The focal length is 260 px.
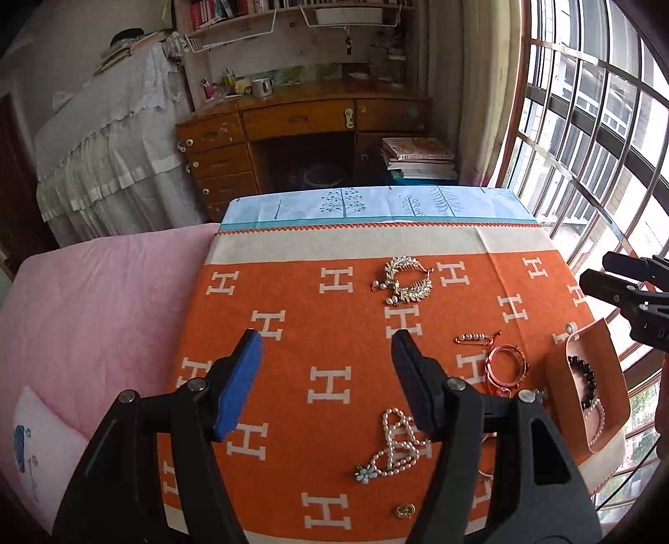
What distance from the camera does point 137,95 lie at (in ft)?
2.666

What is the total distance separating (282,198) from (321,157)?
0.977 metres

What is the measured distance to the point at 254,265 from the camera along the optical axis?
1.296 feet

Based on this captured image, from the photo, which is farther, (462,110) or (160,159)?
(160,159)

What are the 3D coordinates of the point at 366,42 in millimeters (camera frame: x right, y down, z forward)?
(227, -1284, 1080)

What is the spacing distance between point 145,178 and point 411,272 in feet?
4.404

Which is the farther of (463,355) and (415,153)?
(415,153)

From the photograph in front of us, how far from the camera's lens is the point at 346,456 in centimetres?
21.0

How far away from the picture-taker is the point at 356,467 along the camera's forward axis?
0.657 feet

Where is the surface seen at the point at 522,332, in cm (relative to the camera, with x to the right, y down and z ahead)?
(27.2, 9.8, 27.5)

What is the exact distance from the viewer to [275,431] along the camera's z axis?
0.232 metres

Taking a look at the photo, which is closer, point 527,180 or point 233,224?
point 233,224

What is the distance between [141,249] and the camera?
0.642m

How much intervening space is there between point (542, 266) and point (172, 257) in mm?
844

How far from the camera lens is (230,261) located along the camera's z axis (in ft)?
1.329

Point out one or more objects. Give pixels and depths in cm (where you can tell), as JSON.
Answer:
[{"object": "pink box", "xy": [558, 389]}, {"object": "beaded pin", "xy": [477, 337], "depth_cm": 28.1}, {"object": "red cord bracelet", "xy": [506, 370]}, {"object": "pearl bracelet", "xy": [598, 421]}, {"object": "black bead bracelet", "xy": [583, 379]}, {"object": "small gold ring", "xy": [406, 511]}]

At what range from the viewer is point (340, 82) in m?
1.176

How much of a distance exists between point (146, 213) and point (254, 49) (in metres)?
1.163
